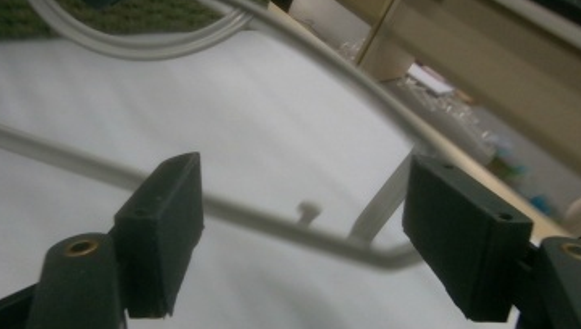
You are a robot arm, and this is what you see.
measured depth of the spot at (270, 236): 9.2 inches
measured depth of the spot at (360, 60): 72.6 inches
measured depth of the thin bar at (254, 216): 9.5 inches
measured depth of the spot at (326, 15): 89.6 inches
measured depth of the spot at (167, 71): 13.1 inches
measured depth of the spot at (89, 142): 9.5 inches
direct distance the thin bar at (254, 216)–the spot at (451, 70): 61.8 inches
closer one (the spot at (451, 70), the spot at (426, 76)): the spot at (451, 70)
